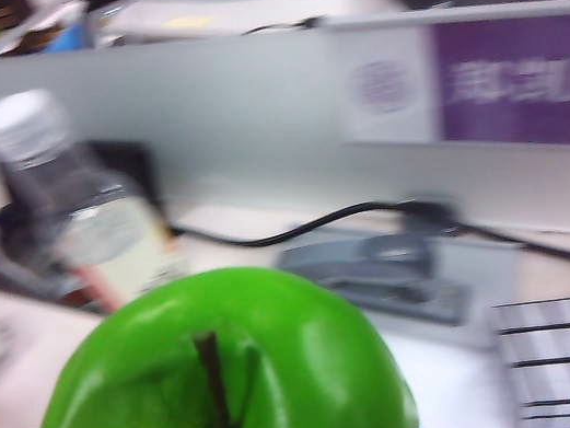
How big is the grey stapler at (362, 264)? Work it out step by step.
Physical span: about 12.4 cm
Edges: (289, 249), (465, 286)
Apparent span = sqrt((465 - 289)^2 + (286 - 249)^2) = 180 px
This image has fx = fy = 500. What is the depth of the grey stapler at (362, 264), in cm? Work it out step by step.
Distance from the camera = focal length * physical span / apparent span = 500 * 12.4 / 180 = 34.4 cm
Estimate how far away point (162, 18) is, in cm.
50.1
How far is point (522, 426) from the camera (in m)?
0.253
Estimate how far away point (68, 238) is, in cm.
30.1
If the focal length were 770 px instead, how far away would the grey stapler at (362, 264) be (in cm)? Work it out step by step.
Distance from the camera = focal length * physical span / apparent span = 770 * 12.4 / 180 = 53.0 cm
